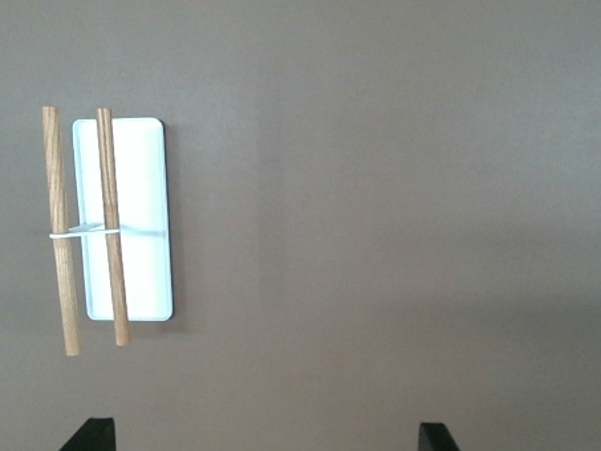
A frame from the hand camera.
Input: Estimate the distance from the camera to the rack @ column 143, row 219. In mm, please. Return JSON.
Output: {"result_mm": 607}
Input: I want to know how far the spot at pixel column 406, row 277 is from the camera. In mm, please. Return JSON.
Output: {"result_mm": 604}
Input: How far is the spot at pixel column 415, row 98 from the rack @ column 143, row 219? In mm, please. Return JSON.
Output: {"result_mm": 342}
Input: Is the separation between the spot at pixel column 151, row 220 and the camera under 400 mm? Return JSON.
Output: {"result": false}
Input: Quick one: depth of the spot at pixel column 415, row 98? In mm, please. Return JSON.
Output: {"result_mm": 583}
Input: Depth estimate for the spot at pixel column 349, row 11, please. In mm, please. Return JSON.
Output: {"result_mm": 578}
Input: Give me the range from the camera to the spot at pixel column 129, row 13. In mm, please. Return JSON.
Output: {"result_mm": 591}
